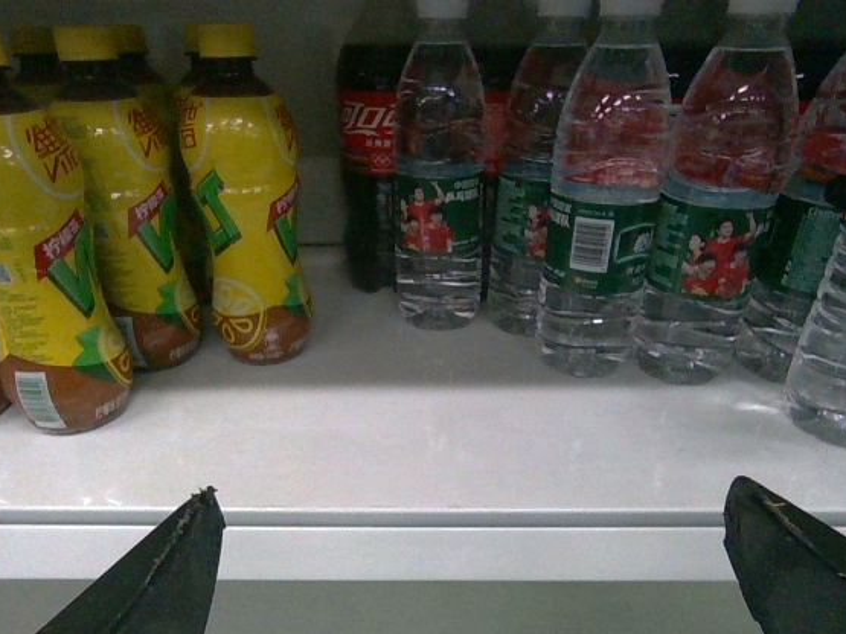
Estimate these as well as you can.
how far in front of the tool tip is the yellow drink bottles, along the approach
Around 11.4 in.
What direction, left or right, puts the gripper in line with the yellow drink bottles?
Left.
